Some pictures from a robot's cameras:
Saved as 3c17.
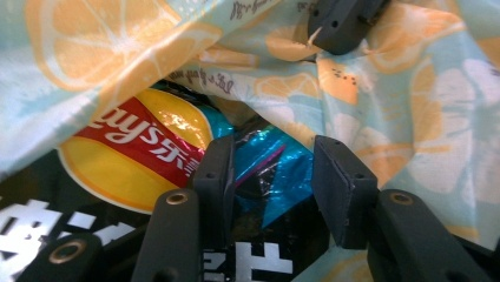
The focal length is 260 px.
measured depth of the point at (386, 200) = 6.9 cm
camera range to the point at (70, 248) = 5.6 cm
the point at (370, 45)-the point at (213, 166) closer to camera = the point at (213, 166)
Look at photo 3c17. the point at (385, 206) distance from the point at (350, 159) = 2.0 cm
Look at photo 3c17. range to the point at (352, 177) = 7.3 cm
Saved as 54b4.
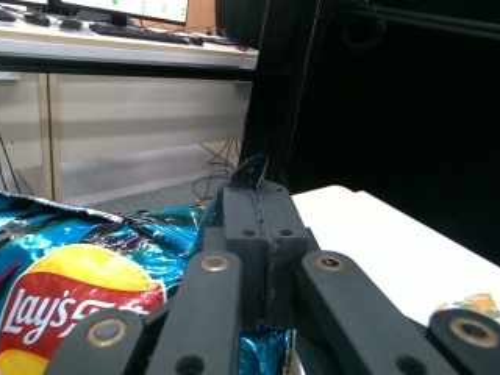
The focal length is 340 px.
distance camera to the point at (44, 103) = 116.5 cm
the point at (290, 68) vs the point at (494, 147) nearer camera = the point at (494, 147)
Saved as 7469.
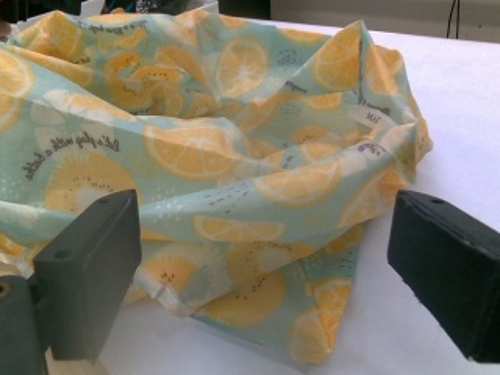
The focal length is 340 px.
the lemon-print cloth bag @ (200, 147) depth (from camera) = 16.4 cm
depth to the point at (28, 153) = 16.7 cm
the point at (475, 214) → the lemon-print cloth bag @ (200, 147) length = 18.2 cm
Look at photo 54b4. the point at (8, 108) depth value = 107.4 cm
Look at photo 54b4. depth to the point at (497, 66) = 114.0 cm
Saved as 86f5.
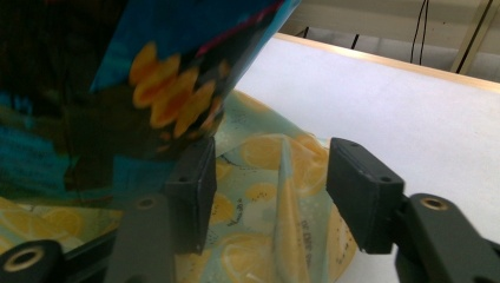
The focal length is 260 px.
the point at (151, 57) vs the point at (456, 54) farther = the point at (456, 54)
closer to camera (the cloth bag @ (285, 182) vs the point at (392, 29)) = the cloth bag @ (285, 182)
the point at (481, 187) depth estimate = 21.4 cm
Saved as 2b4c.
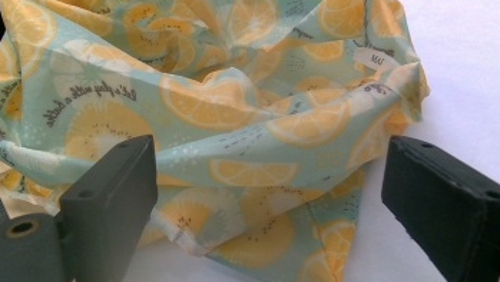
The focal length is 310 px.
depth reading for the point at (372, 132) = 15.4 cm
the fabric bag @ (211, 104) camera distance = 15.3 cm
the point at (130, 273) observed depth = 18.5 cm
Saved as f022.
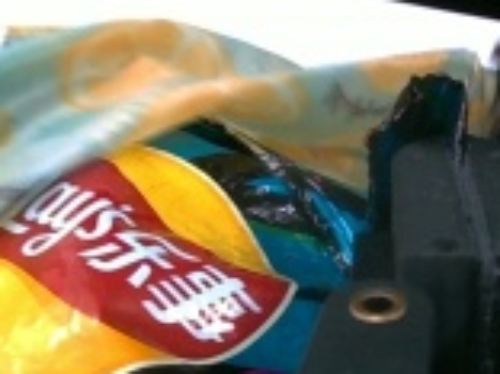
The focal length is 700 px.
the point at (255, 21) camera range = 39.8 cm
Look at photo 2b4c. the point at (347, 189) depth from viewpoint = 19.8 cm
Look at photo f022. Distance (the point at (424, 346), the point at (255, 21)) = 35.1 cm
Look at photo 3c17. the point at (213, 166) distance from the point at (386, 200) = 5.1 cm
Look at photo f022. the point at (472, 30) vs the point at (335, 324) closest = the point at (335, 324)
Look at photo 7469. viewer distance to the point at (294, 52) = 26.8 cm
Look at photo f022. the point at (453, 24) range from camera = 39.2 cm
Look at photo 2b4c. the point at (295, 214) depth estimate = 18.2 cm
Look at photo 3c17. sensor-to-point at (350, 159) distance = 8.4 cm
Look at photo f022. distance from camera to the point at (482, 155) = 12.0 cm
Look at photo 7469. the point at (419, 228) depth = 8.7 cm
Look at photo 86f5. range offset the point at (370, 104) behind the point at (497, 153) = 7.9 cm
